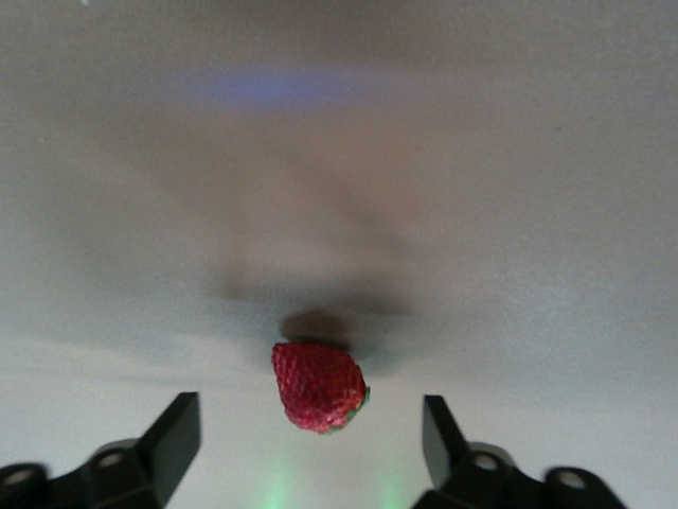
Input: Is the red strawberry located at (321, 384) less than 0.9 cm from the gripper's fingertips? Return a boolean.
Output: false
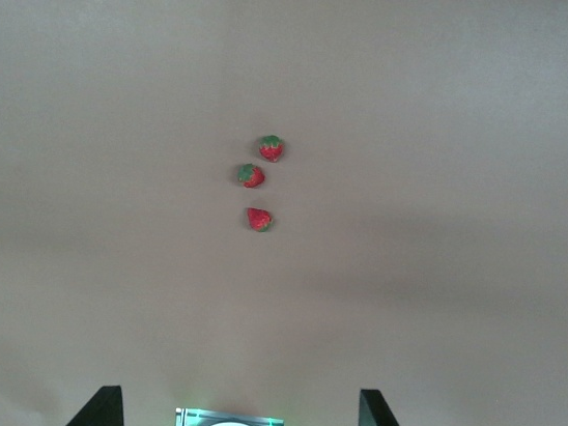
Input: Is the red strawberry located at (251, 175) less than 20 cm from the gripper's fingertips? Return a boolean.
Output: false
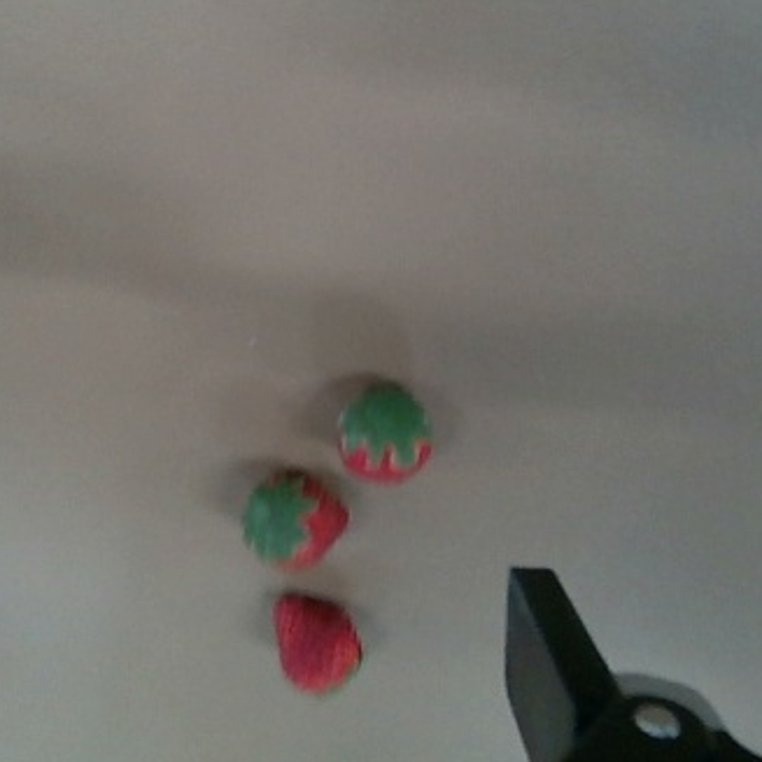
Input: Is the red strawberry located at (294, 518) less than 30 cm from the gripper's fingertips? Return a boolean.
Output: true
